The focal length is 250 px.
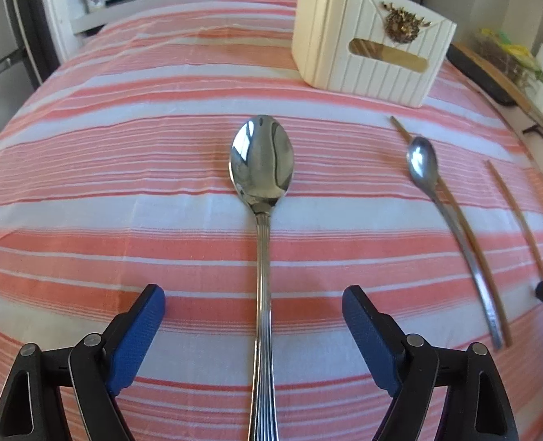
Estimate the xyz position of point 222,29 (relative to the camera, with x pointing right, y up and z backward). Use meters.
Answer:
(-0.074, 0.318, -0.324)

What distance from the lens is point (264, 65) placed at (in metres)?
0.25

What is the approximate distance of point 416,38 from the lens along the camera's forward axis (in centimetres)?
16.7

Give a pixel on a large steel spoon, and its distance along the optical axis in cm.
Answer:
[261, 178], 14.4 cm

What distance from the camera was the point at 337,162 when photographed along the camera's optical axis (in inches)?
6.87

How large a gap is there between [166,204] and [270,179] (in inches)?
2.52

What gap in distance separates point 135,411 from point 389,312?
0.14 meters

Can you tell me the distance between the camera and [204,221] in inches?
5.44

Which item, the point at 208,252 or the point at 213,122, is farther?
the point at 213,122

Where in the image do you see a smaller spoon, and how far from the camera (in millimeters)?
(423, 166), 166 millimeters

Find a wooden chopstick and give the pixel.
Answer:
(475, 244)

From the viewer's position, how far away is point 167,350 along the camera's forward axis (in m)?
0.10

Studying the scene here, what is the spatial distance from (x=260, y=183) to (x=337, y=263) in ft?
0.20

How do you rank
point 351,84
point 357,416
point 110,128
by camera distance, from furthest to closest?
point 351,84 → point 110,128 → point 357,416

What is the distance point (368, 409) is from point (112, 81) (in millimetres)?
372

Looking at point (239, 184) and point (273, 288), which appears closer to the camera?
point (273, 288)

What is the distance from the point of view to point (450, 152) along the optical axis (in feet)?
0.69

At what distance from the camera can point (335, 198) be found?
157mm

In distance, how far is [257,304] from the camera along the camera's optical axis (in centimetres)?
11.7

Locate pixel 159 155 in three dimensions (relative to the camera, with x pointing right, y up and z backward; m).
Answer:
(-0.079, 0.046, -0.162)
